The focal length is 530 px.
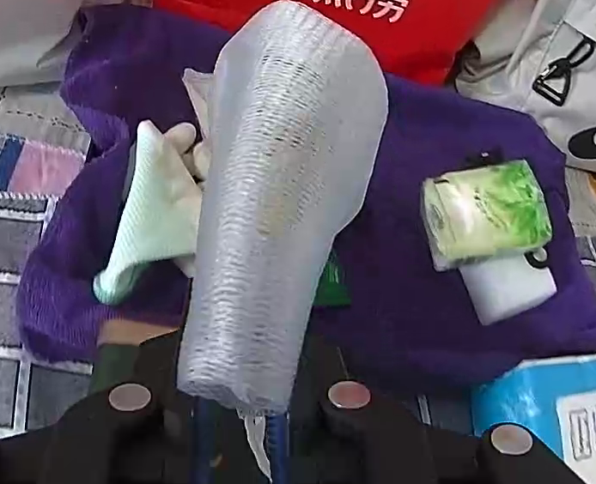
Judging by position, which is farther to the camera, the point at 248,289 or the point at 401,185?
the point at 401,185

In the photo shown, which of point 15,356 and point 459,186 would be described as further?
point 459,186

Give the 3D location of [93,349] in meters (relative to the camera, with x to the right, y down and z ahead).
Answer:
(-0.082, 0.046, 0.204)

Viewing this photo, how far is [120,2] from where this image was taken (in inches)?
11.88

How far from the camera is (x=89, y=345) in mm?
204

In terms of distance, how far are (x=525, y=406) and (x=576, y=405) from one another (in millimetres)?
35

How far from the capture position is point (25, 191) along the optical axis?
0.863 feet

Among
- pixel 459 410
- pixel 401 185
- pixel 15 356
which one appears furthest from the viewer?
pixel 401 185

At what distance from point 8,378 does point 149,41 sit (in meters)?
0.215

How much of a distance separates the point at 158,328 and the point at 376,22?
0.804ft

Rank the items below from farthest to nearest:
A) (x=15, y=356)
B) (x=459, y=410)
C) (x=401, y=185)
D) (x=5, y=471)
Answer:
(x=401, y=185), (x=459, y=410), (x=15, y=356), (x=5, y=471)

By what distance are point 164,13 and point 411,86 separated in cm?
18.3

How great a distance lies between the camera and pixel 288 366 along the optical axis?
80mm

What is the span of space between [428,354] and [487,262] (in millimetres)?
83

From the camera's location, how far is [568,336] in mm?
312

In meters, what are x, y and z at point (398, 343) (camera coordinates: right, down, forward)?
(0.058, 0.059, 0.298)

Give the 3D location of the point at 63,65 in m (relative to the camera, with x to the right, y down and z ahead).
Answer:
(-0.139, -0.103, 0.280)

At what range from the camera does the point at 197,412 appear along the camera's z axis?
79 millimetres

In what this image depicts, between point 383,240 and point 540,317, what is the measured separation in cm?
12.6

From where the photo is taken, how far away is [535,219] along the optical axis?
302 mm

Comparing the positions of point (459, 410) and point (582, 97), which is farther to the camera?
point (582, 97)

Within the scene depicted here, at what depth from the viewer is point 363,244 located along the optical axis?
0.323m

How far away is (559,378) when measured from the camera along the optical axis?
257mm
